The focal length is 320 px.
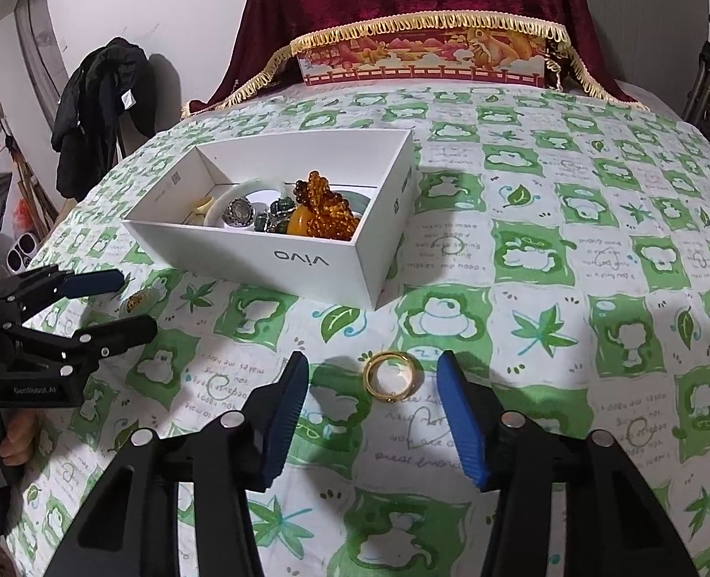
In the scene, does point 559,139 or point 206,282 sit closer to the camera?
point 206,282

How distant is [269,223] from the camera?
17.3 centimetres

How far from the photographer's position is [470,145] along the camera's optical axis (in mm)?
219

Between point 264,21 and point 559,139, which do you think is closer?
point 559,139

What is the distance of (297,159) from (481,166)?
0.13 m

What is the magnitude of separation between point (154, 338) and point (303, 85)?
506 millimetres

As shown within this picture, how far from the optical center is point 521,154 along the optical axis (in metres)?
0.20

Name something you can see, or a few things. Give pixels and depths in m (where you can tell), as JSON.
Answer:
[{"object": "decorated box", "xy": [421, 61], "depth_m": 0.369}, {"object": "gold ring", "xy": [390, 377]}, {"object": "pendant", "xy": [136, 300], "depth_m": 0.185}]

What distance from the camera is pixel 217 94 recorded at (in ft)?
1.61

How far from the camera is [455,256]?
6.07 inches

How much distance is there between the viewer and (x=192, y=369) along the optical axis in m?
0.14

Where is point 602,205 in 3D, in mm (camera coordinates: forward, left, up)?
(155, -162, 54)

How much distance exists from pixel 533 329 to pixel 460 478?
0.230ft

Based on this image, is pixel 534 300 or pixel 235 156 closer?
pixel 534 300

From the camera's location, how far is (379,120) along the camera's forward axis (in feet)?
0.88

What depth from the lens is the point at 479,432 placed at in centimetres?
7.0

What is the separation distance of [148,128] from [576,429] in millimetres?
1332

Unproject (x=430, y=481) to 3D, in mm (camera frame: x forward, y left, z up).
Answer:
(94, -26, -69)
